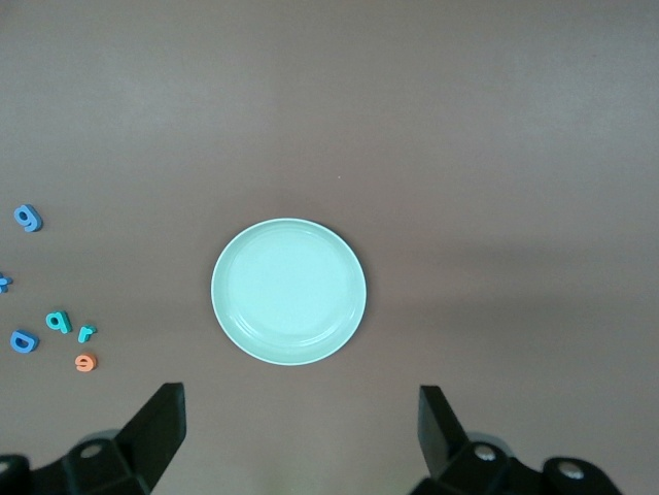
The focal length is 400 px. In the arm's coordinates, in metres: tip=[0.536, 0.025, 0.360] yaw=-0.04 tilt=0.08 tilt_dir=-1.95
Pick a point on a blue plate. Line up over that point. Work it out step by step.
Blue plate: at (289, 283)
Where the gripper would land: (328, 242)
Gap right in the image ≈ -0.052 m
Gap up in the image ≈ -0.055 m
Image right, in the arm's axes = (cos(yaw), sin(yaw)) = (cos(-0.04), sin(-0.04)) = (0.999, -0.040)
Image up, in the arm's axes = (-sin(yaw), cos(yaw)) = (0.040, 0.999)
Move = gap right * image right + gap up * image up = -0.052 * (0.999, -0.040) + (-0.055) * (0.040, 0.999) = (-0.054, -0.053) m
Target = tip + move = (0.536, 0.025) + (-0.054, -0.053) = (0.482, -0.028) m
Distance to move = sqrt((-0.054)^2 + (-0.053)^2) = 0.076 m
Lined up before the move (within 0.02 m)? 0.076 >= 0.02, so no
